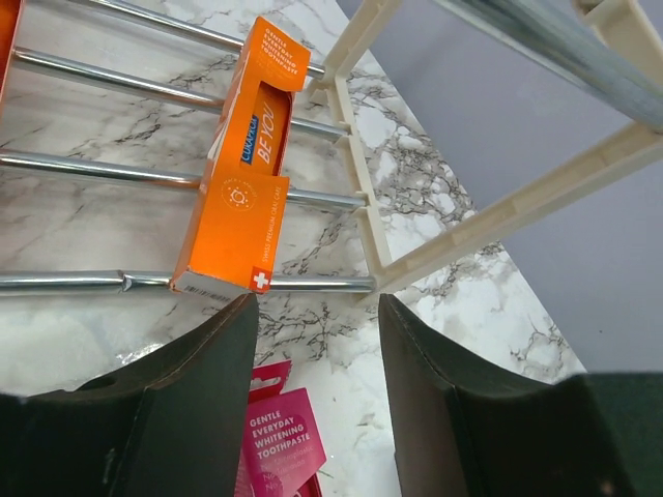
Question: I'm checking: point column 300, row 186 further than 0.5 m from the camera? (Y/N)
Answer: N.

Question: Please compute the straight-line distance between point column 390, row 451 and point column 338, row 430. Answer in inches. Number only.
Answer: 1.5

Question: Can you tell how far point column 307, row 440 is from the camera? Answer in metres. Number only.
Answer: 0.182

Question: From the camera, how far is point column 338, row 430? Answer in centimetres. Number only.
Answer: 23.0

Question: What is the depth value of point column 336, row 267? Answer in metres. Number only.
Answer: 0.277

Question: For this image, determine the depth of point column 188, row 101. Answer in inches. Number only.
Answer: 9.1

